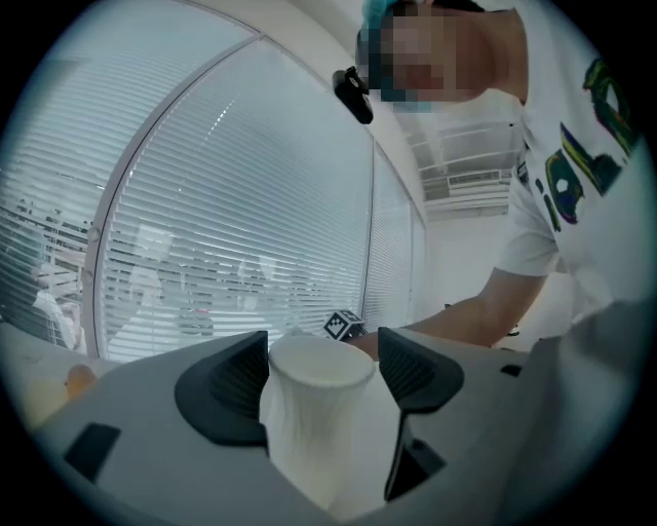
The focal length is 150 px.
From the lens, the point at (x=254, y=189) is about 0.448 m away.
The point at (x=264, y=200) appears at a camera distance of 0.477 m.
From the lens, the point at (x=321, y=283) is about 0.667 m away.
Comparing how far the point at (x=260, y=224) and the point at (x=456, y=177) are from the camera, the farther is the point at (x=456, y=177).
